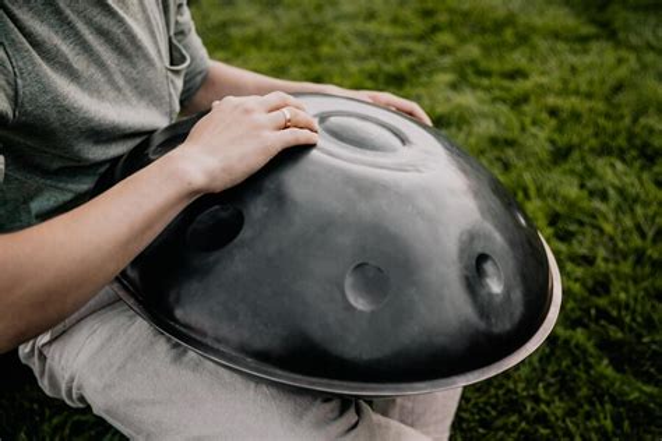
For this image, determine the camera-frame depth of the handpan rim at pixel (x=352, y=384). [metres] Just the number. 1.28
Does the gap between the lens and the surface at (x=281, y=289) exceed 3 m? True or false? false
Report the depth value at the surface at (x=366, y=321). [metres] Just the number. 1.28
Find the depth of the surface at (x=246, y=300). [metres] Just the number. 1.29
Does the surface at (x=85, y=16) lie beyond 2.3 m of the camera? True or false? false
